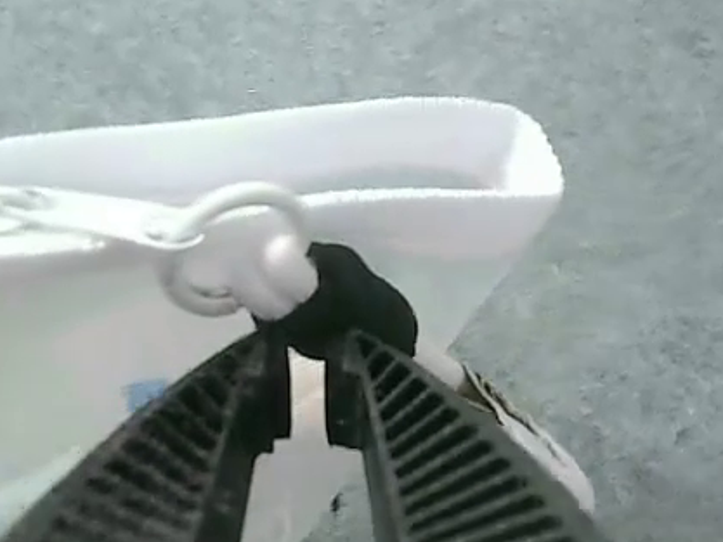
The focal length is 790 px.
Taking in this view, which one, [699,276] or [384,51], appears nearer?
[699,276]

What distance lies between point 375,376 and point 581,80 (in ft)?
1.057

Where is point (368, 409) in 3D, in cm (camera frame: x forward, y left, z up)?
(11.5, -0.1, -2.0)

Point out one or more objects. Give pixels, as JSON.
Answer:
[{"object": "small white ring", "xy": [229, 258]}, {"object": "white pouch", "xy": [394, 193]}]

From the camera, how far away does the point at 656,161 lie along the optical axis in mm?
371

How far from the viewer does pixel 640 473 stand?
0.292 metres

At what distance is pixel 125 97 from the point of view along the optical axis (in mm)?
422

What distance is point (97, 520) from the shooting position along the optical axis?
3.39 inches

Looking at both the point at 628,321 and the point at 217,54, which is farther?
the point at 217,54

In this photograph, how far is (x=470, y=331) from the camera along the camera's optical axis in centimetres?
32.9

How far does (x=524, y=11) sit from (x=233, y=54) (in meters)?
0.163

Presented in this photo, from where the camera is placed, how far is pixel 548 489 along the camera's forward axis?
95 millimetres

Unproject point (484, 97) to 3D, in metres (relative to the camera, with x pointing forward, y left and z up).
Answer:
(0.403, -0.063, 0.089)

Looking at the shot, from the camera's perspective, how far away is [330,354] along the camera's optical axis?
0.130m

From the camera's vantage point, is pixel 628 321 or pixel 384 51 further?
pixel 384 51

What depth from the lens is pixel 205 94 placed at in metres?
0.419

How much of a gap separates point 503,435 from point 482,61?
0.342 meters

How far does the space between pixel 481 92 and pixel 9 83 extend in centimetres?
25.9
